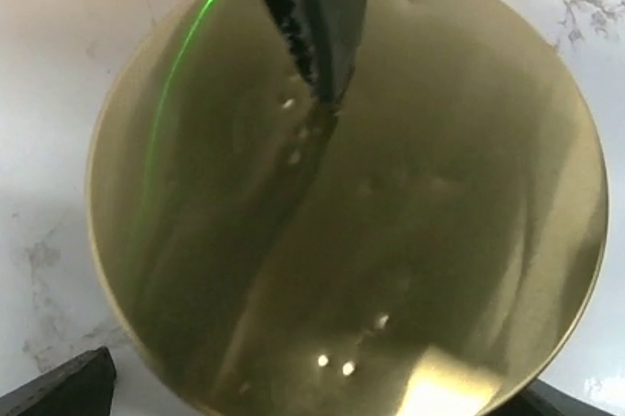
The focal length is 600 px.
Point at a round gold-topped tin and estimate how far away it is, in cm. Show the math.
Location: (345, 280)
Edges: (94, 246), (604, 170)
Size in the image = sqrt((604 - 94)^2 + (246 - 170)^2) = 516 px
True size: about 8.1 cm
Distance from the camera = focal length * true size / size in the image = 600 * 8.1 / 516 = 9.4 cm
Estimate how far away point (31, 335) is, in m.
0.16
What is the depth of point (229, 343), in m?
0.09
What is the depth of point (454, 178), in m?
0.09
